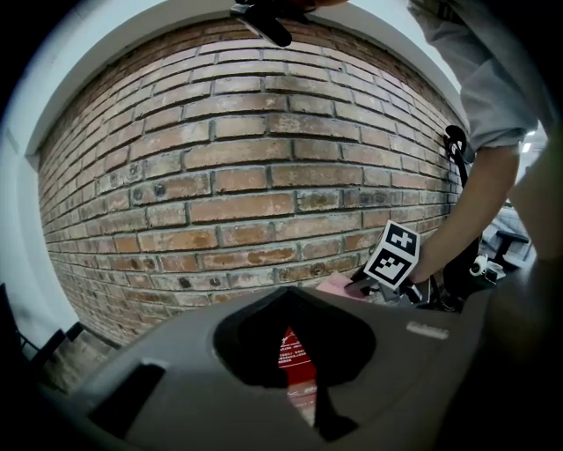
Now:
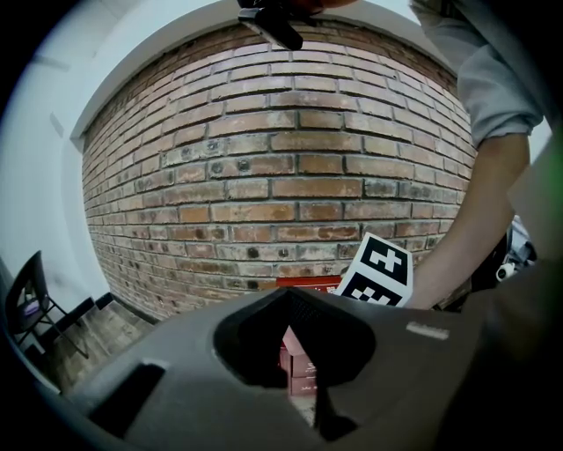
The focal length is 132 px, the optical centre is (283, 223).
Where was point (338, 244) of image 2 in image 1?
[274, 268]
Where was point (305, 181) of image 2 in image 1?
[224, 202]
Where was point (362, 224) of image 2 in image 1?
[300, 243]
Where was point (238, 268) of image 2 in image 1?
[176, 298]
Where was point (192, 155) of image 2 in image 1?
[118, 181]
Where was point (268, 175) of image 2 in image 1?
[184, 198]
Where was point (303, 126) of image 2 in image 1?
[219, 136]
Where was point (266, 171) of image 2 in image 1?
[180, 194]
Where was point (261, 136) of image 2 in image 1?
[175, 155]
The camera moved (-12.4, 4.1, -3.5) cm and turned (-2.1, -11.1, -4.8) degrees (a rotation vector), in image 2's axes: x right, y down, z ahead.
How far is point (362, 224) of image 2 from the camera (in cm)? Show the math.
In image 1: (300, 243)
Lens distortion: too large to triangulate
Depth by eye ≈ 33.6 cm
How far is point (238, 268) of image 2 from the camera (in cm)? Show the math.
In image 1: (176, 298)
Lens distortion: too large to triangulate
Depth by eye ≈ 38.8 cm
